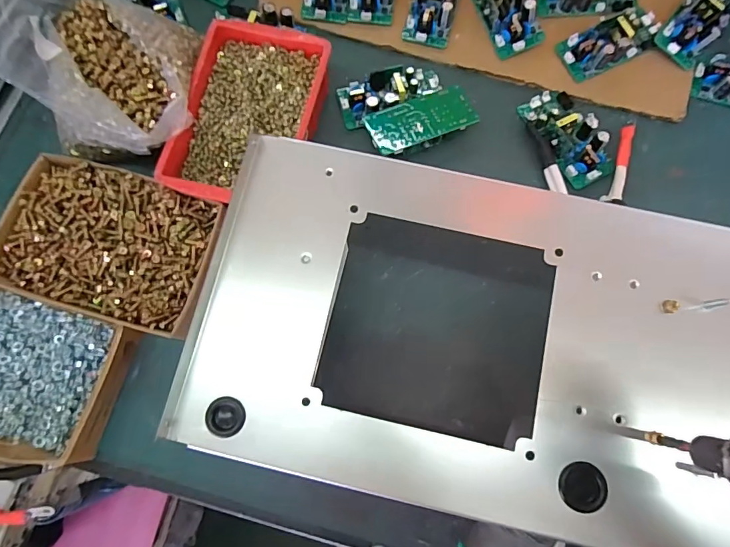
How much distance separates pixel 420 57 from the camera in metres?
0.526

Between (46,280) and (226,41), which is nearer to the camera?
(46,280)

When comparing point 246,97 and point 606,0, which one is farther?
point 606,0

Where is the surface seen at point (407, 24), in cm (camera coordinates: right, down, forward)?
(5.0, -29.5, 52.5)

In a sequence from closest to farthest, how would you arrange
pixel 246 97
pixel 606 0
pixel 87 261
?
pixel 87 261, pixel 246 97, pixel 606 0

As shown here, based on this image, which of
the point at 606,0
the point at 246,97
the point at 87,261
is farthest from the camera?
the point at 606,0

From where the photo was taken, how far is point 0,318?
43.8 centimetres

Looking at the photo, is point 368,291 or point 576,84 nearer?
point 368,291

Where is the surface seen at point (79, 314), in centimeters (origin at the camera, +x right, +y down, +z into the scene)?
(-27.6, 4.0, 42.5)

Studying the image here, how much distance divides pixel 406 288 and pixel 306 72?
0.251 m

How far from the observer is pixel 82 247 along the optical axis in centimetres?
42.9

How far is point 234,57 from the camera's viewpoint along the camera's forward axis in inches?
18.79

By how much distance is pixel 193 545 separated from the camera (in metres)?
1.035

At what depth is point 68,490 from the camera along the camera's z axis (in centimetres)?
46.6

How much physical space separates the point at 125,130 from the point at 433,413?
1.313ft

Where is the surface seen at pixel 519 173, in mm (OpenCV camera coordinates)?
(170, -109, 481)

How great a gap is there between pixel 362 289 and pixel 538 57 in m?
0.343

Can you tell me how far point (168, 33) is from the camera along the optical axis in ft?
1.486

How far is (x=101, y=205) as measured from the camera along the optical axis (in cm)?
44.5

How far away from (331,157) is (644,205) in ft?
1.173

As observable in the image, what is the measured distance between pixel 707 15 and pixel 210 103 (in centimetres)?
56.3

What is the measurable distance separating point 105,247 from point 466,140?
39.6 centimetres

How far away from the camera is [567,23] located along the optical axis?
0.518m
